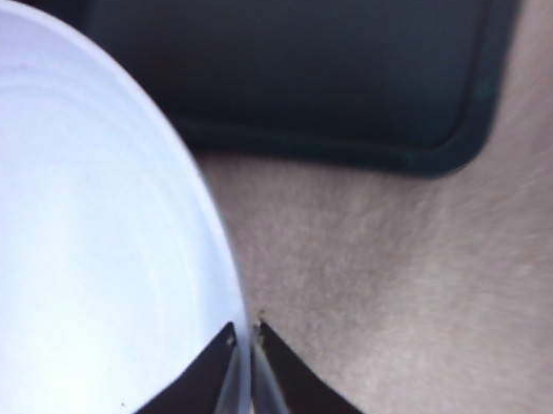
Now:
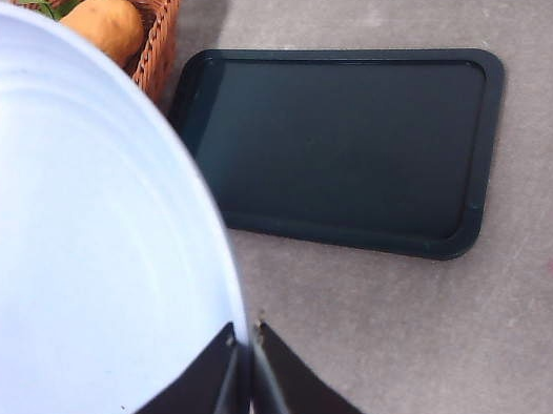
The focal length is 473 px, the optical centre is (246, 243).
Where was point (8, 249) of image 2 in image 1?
out of view
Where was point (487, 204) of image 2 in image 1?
[503, 88]
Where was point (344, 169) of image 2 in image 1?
[287, 37]
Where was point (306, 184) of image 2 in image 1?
[231, 63]
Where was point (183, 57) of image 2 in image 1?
out of view
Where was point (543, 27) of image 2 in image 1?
out of view
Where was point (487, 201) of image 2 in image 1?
[503, 83]
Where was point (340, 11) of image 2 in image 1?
out of view
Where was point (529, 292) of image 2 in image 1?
out of view
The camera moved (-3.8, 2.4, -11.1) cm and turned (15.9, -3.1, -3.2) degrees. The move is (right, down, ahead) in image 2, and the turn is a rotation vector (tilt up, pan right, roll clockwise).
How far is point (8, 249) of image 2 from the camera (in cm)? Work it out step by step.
Match in image 1: out of view, so can't triangulate
Depth ≈ 17.8 cm
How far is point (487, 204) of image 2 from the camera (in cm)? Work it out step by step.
Match in image 1: (503, 88)
Lens distortion: small
Without the rotation = (503, 88) rotated by (-15.9, 3.1, 3.2) degrees = (529, 237)
Shift in x = 529 - 487 = 42 px
Pixels from centre = 529 - 246 = 283 px
Depth = (focal length · move right - pixels from centre · move ahead) / shift = (473 · (-3.8) - 283 · (-11.1)) / 42 = (-1797.4 - (-3141.3)) / 42 = 1343.9 / 42 = 32.0 cm
